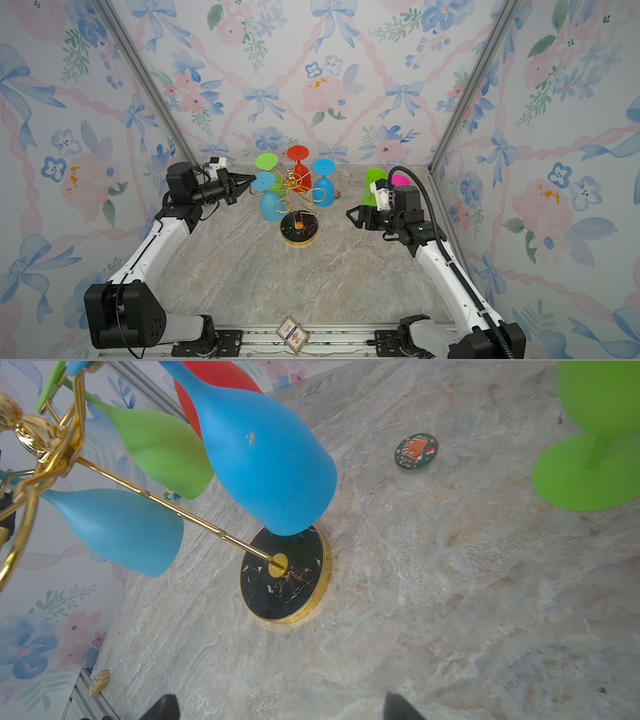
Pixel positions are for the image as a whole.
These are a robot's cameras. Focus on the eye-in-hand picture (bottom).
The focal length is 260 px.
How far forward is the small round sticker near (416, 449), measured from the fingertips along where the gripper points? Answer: 11.7 inches or so.
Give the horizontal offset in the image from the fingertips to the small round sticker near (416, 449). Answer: Best guess: 7.0 inches to the right.
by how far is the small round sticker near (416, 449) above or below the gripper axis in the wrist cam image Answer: Roughly 2.1 inches up.
